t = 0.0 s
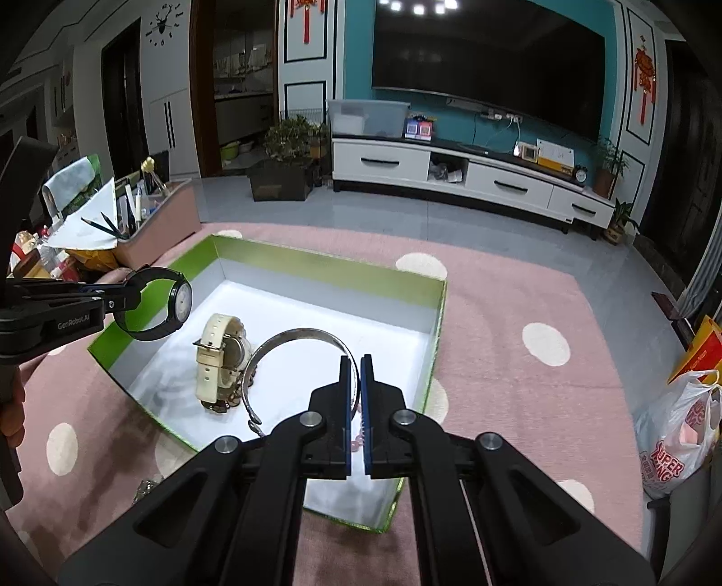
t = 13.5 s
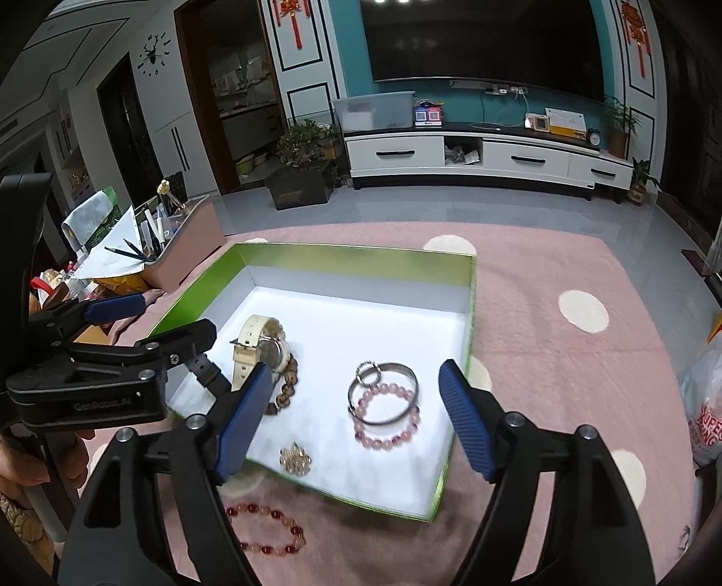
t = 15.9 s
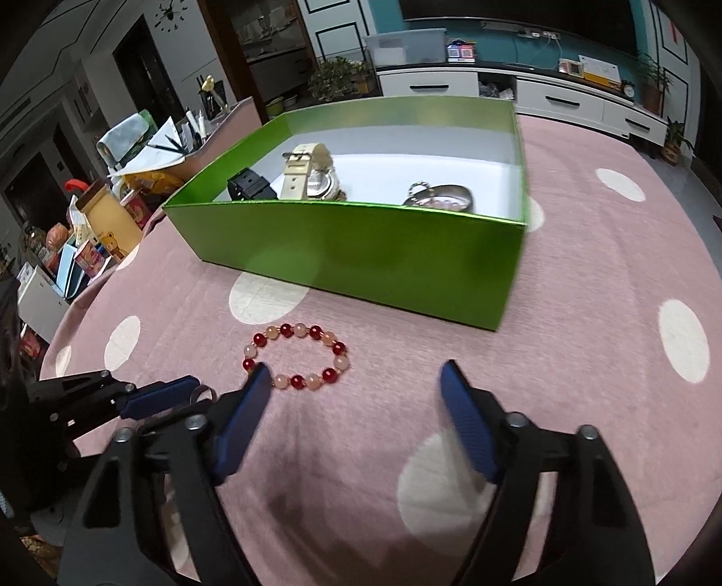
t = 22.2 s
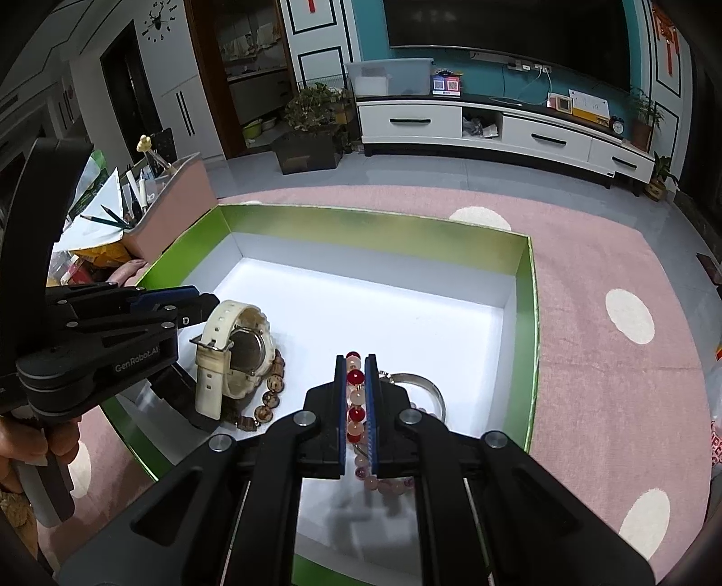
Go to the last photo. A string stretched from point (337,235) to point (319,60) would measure 1.954 m.
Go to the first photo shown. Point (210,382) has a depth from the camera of 0.189 m.
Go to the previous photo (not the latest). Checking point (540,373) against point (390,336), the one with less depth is point (540,373).
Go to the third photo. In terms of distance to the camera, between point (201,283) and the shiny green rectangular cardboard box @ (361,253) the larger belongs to point (201,283).
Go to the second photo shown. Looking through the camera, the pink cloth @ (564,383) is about 0.188 m away.
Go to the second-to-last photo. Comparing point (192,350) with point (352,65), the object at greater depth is point (352,65).
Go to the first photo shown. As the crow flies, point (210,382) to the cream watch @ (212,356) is 0.021 m.
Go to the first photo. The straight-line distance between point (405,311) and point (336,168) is 1.612 m.
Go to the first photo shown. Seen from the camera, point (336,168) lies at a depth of 1.655 m.
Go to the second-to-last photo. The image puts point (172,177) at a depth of 0.405 m.
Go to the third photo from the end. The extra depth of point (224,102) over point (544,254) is 2.452 m.
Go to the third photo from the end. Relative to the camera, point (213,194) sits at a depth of 2.427 m.
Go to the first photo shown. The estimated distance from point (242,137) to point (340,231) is 3.248 m.
